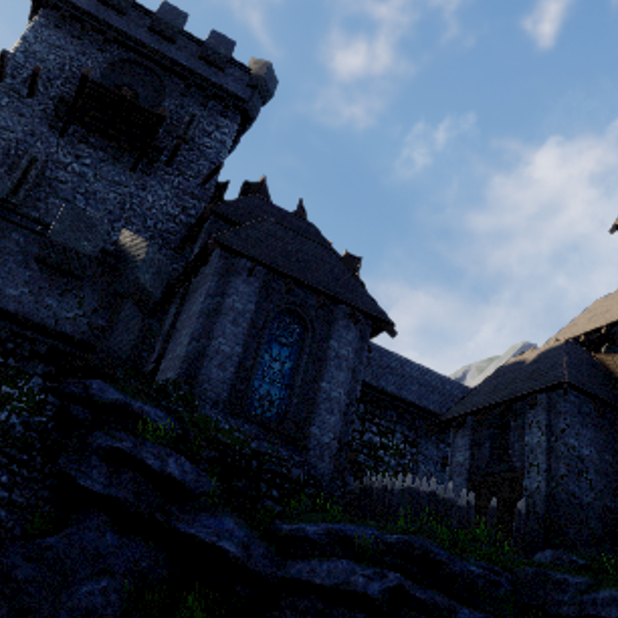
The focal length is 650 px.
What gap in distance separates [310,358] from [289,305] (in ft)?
6.12

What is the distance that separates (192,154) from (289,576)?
19.3 m

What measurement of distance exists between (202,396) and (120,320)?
3188mm

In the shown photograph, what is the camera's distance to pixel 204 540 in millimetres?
15806

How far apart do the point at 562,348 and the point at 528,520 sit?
21.9ft

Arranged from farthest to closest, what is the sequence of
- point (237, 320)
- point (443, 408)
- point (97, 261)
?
point (443, 408) > point (237, 320) > point (97, 261)

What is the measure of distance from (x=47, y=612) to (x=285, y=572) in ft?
16.9

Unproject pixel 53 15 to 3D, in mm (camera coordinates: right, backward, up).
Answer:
(-11203, -27569, 13002)

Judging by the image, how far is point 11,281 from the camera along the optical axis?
56.8ft

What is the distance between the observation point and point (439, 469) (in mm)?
37686

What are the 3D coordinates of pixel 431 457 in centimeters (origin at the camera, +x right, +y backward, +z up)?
(703, -3769, -826)

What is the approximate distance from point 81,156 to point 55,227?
371 inches

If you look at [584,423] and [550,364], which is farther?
[550,364]

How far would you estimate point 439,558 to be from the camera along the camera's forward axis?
14.9 metres

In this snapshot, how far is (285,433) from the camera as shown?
64.9ft

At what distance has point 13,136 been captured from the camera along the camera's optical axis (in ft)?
81.8

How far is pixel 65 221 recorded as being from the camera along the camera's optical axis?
17991 mm

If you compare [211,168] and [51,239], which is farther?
[211,168]

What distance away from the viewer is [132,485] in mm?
16180

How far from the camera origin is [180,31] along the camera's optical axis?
96.5ft

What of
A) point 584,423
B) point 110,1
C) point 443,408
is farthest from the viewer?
point 443,408

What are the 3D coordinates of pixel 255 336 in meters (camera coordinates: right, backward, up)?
(-1.65, -20.55, -0.76)
